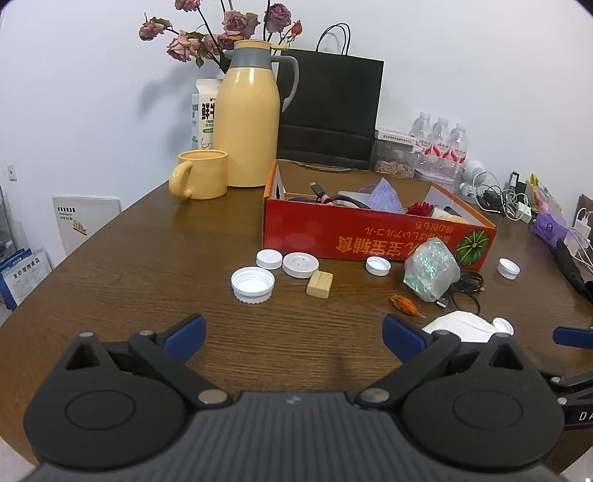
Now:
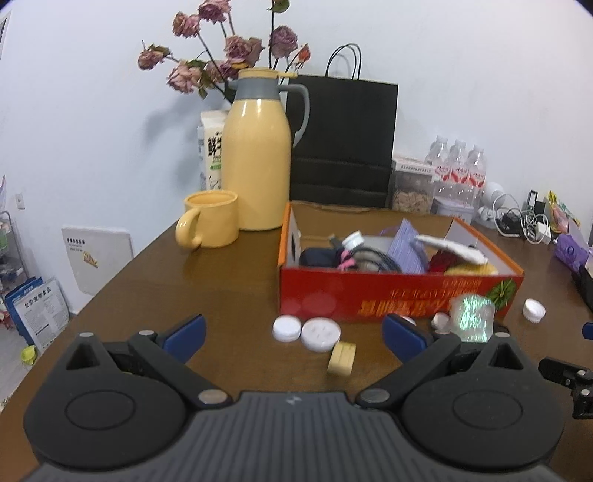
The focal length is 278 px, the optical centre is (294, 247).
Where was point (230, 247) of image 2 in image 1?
[219, 199]
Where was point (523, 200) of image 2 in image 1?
[504, 181]
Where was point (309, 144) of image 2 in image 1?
[296, 112]
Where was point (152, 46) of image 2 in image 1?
[154, 19]
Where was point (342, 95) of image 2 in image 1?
[330, 68]
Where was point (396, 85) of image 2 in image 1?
[381, 62]
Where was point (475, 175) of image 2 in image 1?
[456, 151]
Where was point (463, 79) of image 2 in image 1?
[448, 62]
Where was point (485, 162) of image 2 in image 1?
[467, 141]
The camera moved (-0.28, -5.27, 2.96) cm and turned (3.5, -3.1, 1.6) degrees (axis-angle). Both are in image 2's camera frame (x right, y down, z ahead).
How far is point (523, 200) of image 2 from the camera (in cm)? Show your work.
Match in image 1: (504, 181)
Lens distortion: too large to triangulate
Depth by eye ≈ 68.8 cm
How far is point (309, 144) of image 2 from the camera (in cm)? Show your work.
Match in image 1: (296, 112)
Lens distortion: too large to triangulate
Depth by eye ≈ 60.7 cm
